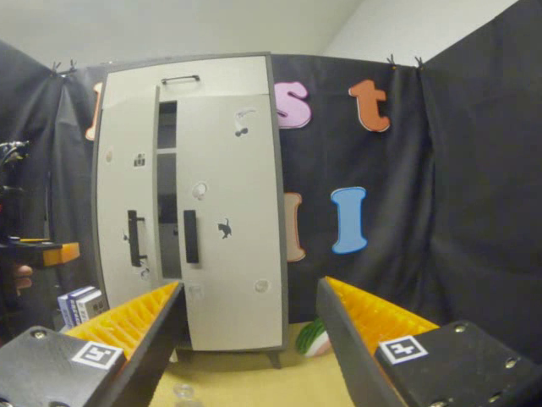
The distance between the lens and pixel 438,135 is 44.0 inches.
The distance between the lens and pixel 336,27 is 90.5 inches.
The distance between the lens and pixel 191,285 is 26.6 inches.
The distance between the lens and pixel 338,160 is 44.0 inches.
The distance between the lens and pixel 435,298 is 42.7 inches.
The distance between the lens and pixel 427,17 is 42.9 inches.
